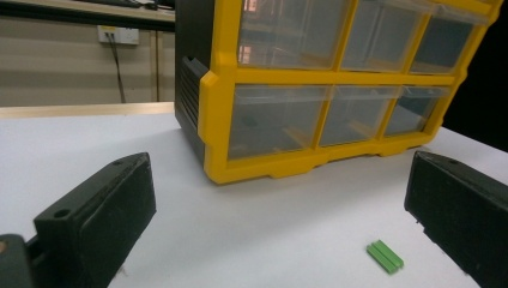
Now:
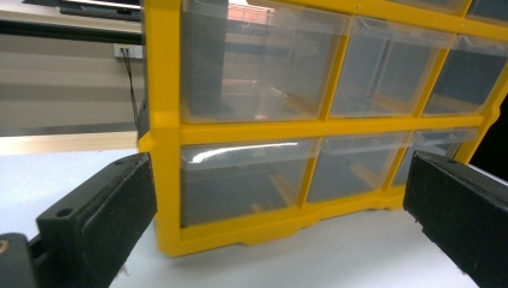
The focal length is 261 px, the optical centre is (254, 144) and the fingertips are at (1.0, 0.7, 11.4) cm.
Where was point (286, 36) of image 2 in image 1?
out of view
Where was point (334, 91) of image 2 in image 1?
[345, 47]
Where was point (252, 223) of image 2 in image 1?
[278, 159]
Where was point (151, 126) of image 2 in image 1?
[212, 66]
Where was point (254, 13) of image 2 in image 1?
out of view
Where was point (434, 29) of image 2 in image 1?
out of view
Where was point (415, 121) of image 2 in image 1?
[403, 77]
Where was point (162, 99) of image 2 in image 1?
[225, 41]
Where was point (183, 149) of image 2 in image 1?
[236, 87]
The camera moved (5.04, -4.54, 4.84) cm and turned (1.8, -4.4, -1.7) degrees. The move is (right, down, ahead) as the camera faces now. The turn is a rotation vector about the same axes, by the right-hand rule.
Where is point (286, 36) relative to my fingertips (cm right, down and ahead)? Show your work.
Same point in image 1: out of view, so can't triangulate
Estimated depth: about 17.3 cm
Right of the camera = (x - centre x) * depth / focal length = (286 - 254) * 17.3 / 261 = 2.1 cm
Down from the camera = (y - centre y) * depth / focal length = (36 - 144) * 17.3 / 261 = -7.2 cm
Offset = (right, down, depth) - fingertips = (2.1, -7.2, 17.3) - (1.0, 0.7, 11.4) = (1.1, -7.9, 5.9) cm
Between the fingers? no
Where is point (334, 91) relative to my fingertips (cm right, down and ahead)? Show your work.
Same point in image 1: (345, 47)
Lens distortion: small
With the camera's turn undone = (345, 47) rotated by (-1.8, 4.4, 1.7) degrees = (370, 56)
Shift in x = 370 - 334 = 36 px
Pixels from centre = 370 - 254 = 116 px
Depth = (focal length * move right - pixels from centre * move ahead) / shift = (261 * 5.04 - 116 * 4.84) / 36 = (1315.44 - 561.44) / 36 = 754 / 36 = 20.9 cm
Right of the camera: about 6.5 cm
Down from the camera: about -4.2 cm
Offset = (right, down, depth) - fingertips = (6.5, -4.2, 20.9) - (1.0, 0.7, 11.4) = (5.5, -4.9, 9.5) cm
Between the fingers? no
